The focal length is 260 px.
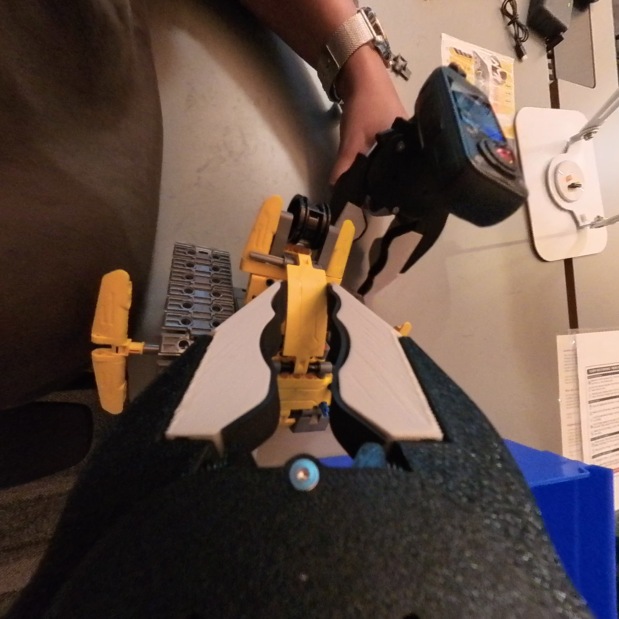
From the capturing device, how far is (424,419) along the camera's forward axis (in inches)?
2.63

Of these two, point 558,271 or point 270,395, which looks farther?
point 558,271

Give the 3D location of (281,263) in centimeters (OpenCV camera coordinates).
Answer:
(-1.7, -2.8, 15.7)

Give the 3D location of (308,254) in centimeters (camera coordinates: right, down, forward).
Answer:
(-0.1, -3.6, 16.9)

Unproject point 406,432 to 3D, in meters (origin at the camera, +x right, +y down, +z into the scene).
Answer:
(0.024, 0.030, 0.064)

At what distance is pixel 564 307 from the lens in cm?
39.4

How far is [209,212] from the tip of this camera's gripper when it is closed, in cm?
15.9

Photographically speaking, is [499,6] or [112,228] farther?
[499,6]

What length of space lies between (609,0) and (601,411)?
2.292ft

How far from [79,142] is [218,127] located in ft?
0.437

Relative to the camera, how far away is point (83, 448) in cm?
28.8

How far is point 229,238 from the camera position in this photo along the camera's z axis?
256 millimetres

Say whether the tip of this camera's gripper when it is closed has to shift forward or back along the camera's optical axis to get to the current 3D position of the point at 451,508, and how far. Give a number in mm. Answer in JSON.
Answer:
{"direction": "back", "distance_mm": 105}

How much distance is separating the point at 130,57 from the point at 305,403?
0.941ft

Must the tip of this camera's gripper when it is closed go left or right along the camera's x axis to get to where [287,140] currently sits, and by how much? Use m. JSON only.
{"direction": "left", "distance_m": 0.024}

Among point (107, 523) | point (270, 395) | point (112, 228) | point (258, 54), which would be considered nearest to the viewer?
point (107, 523)

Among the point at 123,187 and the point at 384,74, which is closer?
the point at 123,187

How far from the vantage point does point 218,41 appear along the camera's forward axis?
259mm

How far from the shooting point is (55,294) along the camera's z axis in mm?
151

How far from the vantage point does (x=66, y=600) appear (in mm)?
38

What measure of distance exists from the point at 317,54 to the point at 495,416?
0.454 meters

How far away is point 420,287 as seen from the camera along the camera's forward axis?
0.320m

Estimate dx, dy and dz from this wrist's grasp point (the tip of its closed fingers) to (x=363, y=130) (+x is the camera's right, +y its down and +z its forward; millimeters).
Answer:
(46, -138, 69)

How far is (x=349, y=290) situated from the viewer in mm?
292

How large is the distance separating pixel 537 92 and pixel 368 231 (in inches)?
14.74

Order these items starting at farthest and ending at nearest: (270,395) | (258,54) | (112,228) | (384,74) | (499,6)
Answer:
(499,6)
(258,54)
(384,74)
(112,228)
(270,395)
